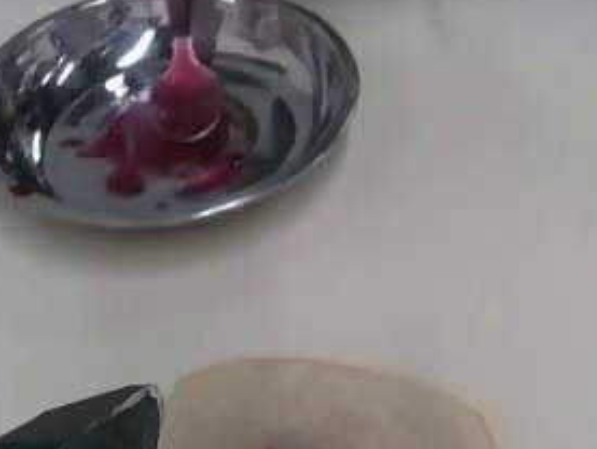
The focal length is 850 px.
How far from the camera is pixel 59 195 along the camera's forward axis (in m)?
0.31

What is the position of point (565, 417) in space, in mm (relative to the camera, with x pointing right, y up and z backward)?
(77, -56, -236)

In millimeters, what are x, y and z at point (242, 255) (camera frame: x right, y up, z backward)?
(-18, -11, -292)

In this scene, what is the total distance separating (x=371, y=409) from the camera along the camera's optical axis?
23.8 cm

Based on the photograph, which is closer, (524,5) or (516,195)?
(516,195)

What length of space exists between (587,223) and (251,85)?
0.14 m

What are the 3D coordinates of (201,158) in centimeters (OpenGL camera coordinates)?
(-3.5, 2.3, -32.1)

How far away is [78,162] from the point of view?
0.33 metres

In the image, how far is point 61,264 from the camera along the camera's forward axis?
11.60 inches

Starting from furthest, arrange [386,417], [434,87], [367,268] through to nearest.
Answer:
[434,87], [367,268], [386,417]

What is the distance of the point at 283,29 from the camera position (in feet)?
1.14

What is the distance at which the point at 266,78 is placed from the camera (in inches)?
13.66

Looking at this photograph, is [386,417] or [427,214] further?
[427,214]

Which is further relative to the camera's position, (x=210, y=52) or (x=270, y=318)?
(x=210, y=52)

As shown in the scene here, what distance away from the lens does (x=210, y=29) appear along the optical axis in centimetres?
35.9

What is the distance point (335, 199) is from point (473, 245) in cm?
5.3

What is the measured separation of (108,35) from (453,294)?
17.9cm

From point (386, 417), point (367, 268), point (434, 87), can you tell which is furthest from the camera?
point (434, 87)

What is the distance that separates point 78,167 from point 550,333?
17.9 centimetres

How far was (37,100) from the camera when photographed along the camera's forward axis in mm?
341

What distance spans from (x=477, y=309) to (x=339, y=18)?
0.569ft

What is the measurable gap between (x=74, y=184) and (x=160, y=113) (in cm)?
4.4

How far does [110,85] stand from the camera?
354 millimetres
